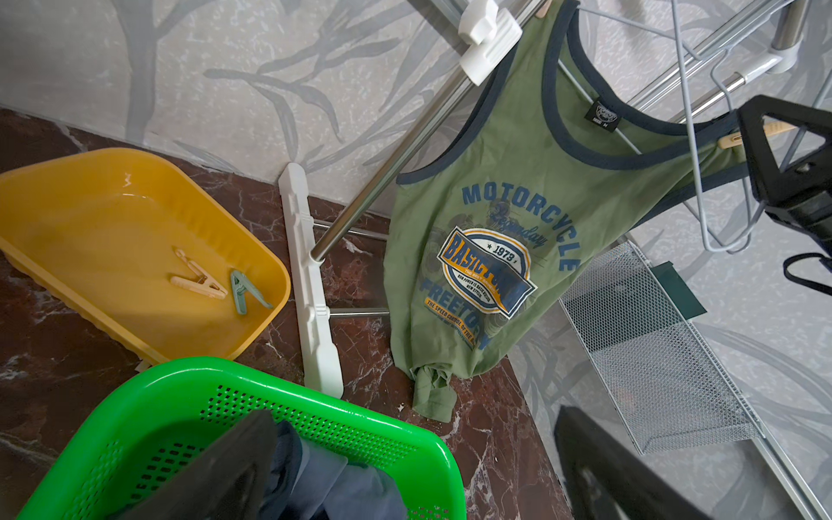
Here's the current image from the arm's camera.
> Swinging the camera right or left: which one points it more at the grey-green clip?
left
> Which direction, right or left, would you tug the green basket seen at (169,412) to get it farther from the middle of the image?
left
